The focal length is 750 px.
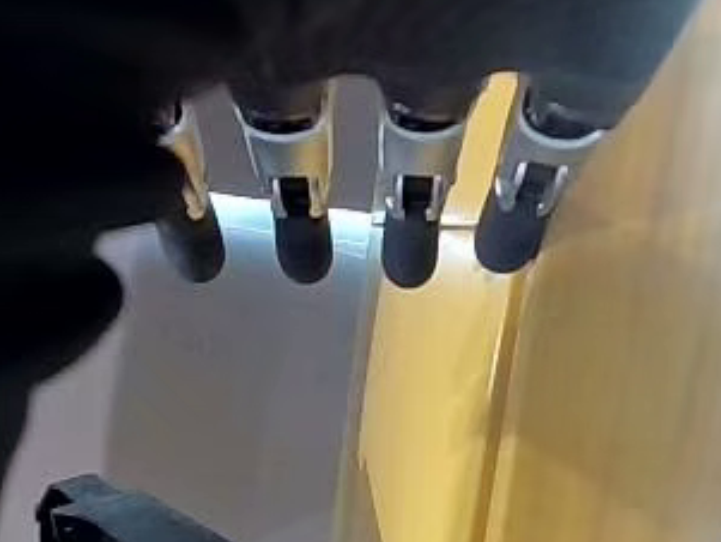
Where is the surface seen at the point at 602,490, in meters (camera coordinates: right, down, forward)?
(0.060, 0.055, 0.186)

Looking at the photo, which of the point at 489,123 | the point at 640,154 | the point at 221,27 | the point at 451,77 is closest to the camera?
the point at 221,27

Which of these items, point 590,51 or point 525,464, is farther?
point 525,464

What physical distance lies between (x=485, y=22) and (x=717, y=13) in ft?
0.532

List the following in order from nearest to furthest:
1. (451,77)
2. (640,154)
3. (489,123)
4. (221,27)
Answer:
(221,27) → (451,77) → (489,123) → (640,154)

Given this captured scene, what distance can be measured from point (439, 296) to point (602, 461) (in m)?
0.057

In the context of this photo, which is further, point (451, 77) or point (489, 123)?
point (489, 123)

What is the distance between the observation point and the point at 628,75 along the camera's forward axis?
9.2cm

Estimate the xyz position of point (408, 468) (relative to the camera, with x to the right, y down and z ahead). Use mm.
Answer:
(14, 59, 220)

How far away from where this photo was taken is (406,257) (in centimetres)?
17.1

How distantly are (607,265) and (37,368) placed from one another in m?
0.166

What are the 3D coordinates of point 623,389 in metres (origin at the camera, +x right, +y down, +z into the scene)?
(0.065, 0.030, 0.187)

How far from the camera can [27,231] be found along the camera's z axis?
6.0 cm

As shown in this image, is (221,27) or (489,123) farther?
(489,123)

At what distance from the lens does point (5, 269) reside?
0.199 feet

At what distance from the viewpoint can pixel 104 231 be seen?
2.69 inches

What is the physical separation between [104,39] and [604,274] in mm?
165

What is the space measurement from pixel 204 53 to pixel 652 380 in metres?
0.164

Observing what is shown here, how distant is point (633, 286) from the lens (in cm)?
20.9

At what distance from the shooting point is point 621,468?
0.187 m

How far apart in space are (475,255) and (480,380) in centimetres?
4.4

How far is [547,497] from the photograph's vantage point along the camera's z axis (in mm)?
184

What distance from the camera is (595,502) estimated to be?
186 mm
